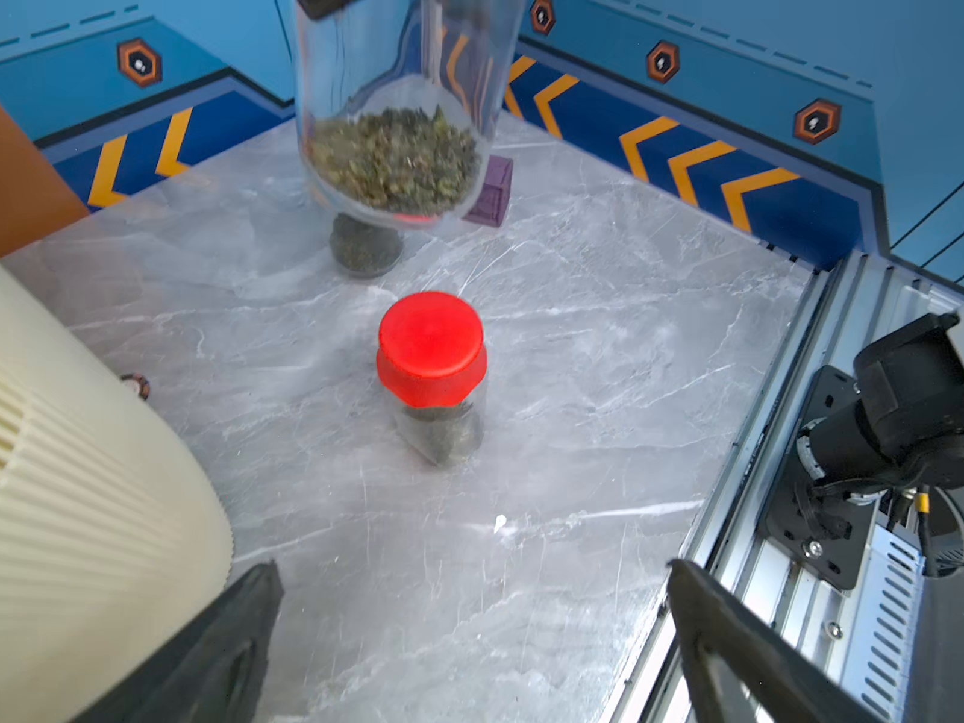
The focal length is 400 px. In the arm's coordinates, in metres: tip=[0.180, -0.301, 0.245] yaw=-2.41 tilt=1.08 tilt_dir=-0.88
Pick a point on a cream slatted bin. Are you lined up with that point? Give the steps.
Cream slatted bin: at (74, 540)
Spot straight below the gripper: (453, 632)
Gap right in the image: about -0.151 m
Gap up in the image: about 0.022 m
Image right, in the arm's axes = (cos(yaw), sin(yaw)) = (cos(-2.41), sin(-2.41)) = (-0.744, -0.668)
Image up, in the arm's axes = (-sin(yaw), cos(yaw)) = (0.668, -0.744)
Move = gap right * image right + gap up * image up = -0.151 * (-0.744, -0.668) + 0.022 * (0.668, -0.744) = (0.127, 0.084) m
Goal = tip + move = (0.180, -0.301) + (0.127, 0.084) = (0.307, -0.217) m
Length of the move = sqrt(0.127^2 + 0.084^2) = 0.152 m
Lined up (within 0.02 m)? 0.152 >= 0.02, so no
